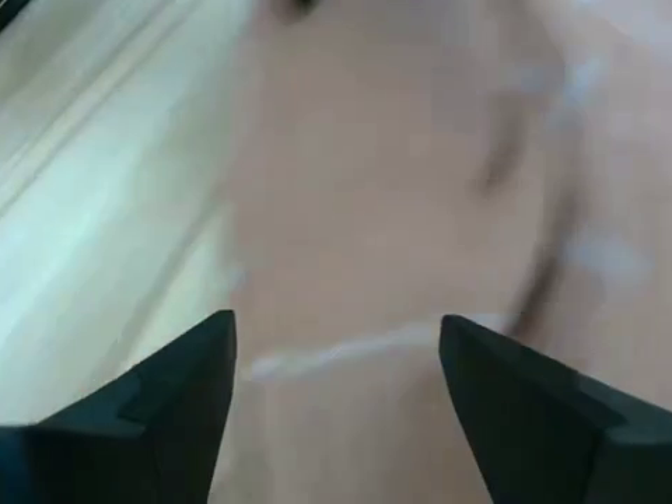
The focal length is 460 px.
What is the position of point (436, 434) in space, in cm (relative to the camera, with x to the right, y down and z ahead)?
(3.5, 6.4, 16.0)

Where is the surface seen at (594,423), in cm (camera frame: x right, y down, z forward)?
(3.5, 2.3, 6.3)

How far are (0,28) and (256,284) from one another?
0.18m

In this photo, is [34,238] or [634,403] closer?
[634,403]

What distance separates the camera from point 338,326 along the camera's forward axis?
170 mm

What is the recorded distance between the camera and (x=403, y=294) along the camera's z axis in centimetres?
17.8

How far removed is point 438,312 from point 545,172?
83 mm

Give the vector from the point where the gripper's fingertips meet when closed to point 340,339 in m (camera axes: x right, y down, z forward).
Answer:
(0.000, 0.014, 0.059)

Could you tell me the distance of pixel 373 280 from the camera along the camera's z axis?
0.586 ft

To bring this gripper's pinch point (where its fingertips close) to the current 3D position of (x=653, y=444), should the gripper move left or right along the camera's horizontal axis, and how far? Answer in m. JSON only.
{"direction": "right", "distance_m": 0.036}

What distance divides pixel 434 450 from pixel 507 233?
91 millimetres

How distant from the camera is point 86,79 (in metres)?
0.20

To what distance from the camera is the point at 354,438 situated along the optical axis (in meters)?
0.16

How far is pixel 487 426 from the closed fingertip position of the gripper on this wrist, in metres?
0.04

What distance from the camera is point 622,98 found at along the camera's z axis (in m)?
0.22

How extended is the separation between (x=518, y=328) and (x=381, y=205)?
0.07m

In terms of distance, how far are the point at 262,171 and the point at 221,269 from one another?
0.05m

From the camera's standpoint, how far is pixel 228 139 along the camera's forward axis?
19.6cm

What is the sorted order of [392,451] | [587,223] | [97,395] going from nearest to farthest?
[97,395] < [392,451] < [587,223]

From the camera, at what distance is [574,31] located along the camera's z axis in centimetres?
23.7

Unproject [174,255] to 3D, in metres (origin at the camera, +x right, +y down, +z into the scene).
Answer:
(-0.064, 0.001, 0.173)

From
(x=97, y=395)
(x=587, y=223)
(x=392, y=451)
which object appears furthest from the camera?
(x=587, y=223)

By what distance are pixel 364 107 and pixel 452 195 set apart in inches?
2.25

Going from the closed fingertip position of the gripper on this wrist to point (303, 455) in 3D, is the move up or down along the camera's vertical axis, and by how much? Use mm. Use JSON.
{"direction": "down", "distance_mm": 50}

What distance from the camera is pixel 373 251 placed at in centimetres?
18.3

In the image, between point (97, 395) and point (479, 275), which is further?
point (479, 275)

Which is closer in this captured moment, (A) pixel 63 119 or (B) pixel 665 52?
(A) pixel 63 119
